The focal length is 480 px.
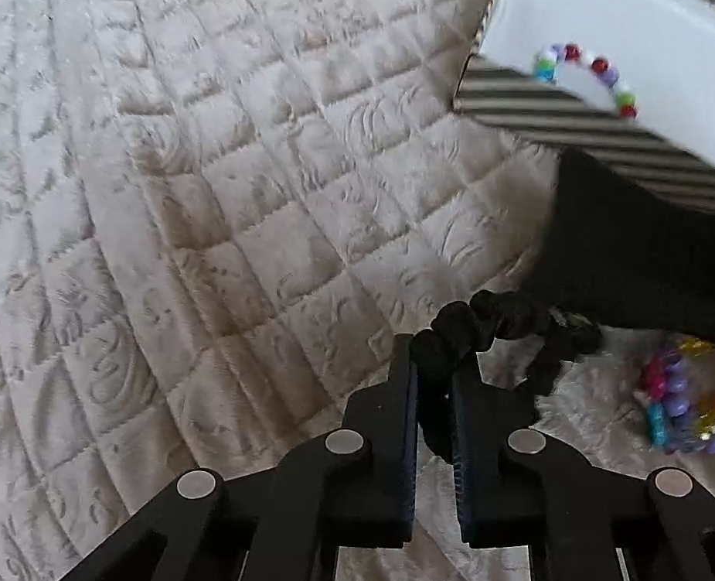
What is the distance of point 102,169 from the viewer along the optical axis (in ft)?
0.58

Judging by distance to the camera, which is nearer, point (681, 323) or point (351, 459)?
point (351, 459)

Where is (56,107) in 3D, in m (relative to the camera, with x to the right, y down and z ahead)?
(-0.154, -0.084, 0.191)

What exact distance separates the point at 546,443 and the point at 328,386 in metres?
0.09

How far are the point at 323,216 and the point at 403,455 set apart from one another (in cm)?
11.8

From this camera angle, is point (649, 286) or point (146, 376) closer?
point (649, 286)

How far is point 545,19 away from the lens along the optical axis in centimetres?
23.5

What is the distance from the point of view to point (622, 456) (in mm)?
148

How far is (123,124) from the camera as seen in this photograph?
186mm

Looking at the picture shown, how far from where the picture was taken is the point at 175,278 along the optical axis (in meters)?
0.16

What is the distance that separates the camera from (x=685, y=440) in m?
0.14

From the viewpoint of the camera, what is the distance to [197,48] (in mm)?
211

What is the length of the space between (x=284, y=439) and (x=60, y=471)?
86mm

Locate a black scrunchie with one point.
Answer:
[498,332]

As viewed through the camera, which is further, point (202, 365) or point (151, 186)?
point (151, 186)

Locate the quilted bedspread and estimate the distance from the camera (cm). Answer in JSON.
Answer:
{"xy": [165, 165], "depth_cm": 18.1}

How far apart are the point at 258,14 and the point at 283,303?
6.48 inches

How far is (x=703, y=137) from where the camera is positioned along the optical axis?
0.21m

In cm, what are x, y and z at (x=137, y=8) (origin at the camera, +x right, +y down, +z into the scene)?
(-13.5, -15.6, 22.1)

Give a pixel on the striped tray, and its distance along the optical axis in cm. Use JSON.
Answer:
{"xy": [560, 123], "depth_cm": 18.4}
